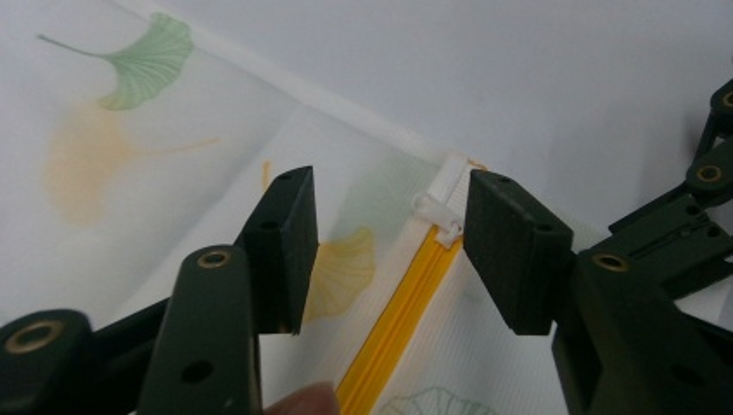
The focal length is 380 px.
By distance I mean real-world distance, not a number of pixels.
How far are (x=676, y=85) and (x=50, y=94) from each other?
287 millimetres

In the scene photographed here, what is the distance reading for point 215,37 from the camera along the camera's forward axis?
169mm

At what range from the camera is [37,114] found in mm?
142

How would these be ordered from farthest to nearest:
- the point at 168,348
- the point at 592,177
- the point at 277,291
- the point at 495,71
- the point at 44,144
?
the point at 495,71 → the point at 592,177 → the point at 44,144 → the point at 277,291 → the point at 168,348

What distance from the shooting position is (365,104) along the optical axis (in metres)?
0.16

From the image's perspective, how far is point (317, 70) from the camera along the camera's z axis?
168 mm

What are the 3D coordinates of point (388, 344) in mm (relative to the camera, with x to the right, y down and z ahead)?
(7, 43, 117)

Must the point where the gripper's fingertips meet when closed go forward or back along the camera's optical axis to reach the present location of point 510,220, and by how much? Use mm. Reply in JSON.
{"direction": "back", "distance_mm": 29}

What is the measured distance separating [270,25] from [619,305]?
17.9cm

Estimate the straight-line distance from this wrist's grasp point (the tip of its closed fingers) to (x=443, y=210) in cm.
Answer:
3.3

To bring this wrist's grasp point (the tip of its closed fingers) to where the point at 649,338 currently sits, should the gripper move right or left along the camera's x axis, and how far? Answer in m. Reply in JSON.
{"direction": "right", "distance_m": 0.032}

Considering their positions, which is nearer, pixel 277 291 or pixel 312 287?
pixel 277 291

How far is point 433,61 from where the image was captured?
17.9 centimetres

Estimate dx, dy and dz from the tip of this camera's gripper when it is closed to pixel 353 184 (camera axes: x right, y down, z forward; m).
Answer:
(-0.015, -0.011, 0.030)

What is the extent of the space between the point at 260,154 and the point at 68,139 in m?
0.07

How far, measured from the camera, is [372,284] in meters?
0.12

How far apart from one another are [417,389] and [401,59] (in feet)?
0.46

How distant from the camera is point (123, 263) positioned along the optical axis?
0.394ft

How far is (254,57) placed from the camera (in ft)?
0.55

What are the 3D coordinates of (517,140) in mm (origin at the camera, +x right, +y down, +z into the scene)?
(65, -29, 162)

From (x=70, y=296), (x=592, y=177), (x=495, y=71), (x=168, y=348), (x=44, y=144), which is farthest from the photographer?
(x=495, y=71)

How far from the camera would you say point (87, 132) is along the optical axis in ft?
0.46

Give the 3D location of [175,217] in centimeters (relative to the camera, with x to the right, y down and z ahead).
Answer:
(-6.6, 0.3, 12.9)

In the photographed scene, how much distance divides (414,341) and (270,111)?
0.10 meters

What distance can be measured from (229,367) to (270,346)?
0.07m

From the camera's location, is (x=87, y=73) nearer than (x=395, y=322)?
No
